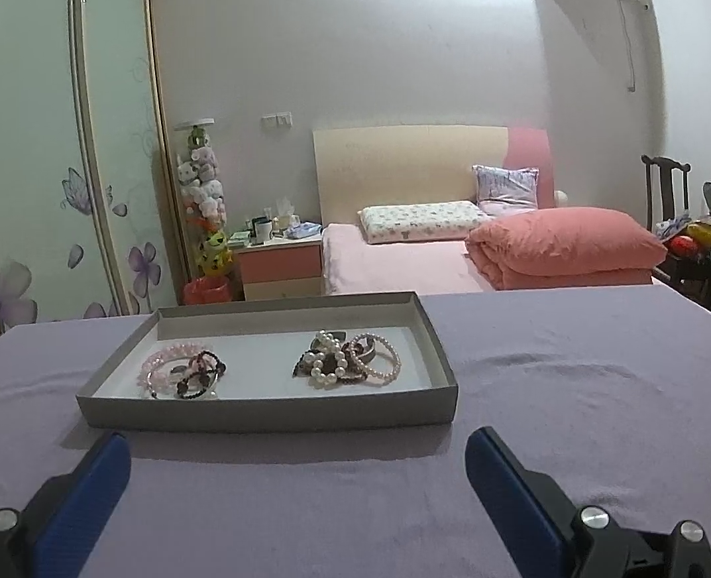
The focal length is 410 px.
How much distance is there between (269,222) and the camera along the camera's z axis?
2.137 meters

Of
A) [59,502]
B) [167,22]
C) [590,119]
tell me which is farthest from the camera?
[590,119]

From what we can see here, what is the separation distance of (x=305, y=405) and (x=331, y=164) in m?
2.087

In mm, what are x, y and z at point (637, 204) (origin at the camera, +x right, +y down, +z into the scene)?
(2115, -659, 2455)

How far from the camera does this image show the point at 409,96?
7.152ft

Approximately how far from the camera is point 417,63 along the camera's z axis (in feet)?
6.949

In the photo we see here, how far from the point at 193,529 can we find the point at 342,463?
0.366 feet

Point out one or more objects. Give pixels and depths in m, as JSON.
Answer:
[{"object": "shallow grey tray", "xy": [268, 411], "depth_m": 0.288}]

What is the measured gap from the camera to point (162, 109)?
205.8cm

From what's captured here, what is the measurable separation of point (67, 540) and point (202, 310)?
1.450 ft

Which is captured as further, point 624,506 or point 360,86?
point 360,86

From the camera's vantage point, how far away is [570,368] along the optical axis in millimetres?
358

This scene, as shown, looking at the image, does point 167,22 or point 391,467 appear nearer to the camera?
point 391,467

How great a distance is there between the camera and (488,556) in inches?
7.25

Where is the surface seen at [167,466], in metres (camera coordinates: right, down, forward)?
(-0.137, 0.132, 0.258)

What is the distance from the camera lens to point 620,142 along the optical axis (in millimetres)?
2318

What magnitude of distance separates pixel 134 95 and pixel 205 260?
1.023 meters

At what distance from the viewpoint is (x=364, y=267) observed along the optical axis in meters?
1.641
